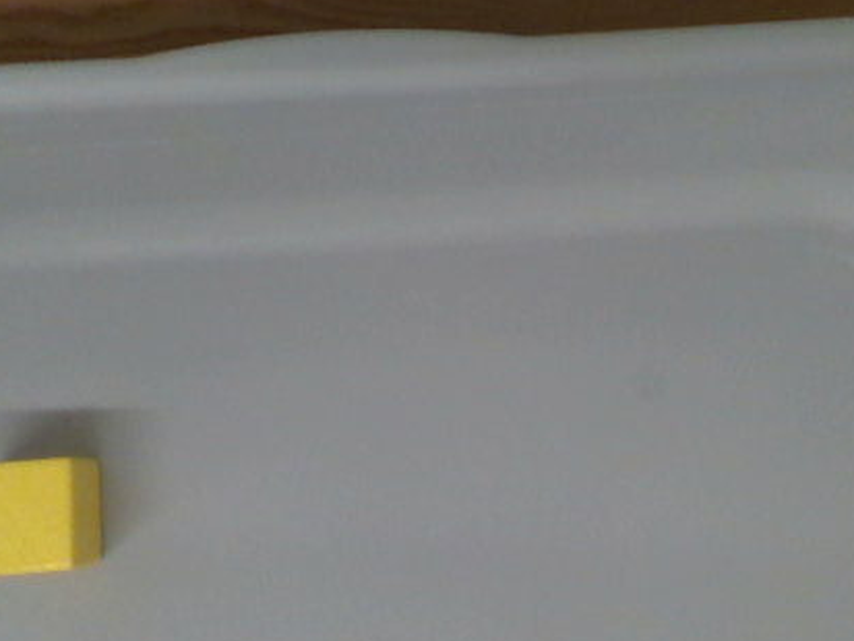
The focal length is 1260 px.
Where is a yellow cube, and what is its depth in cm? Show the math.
Location: (32, 517)
Edge pixels: (24, 462), (33, 572)
Size in pixels = sqrt((33 - 24)^2 + (572 - 462)^2) = 110 px
True size ≈ 4.2 cm
Distance = focal length * true size / size in pixels = 1260 * 4.2 / 110 = 48.1 cm
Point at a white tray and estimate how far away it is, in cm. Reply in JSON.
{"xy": [588, 418], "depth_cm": 54.9}
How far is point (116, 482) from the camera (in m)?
0.545
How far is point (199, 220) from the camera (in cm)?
55.6
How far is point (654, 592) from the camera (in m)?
0.541
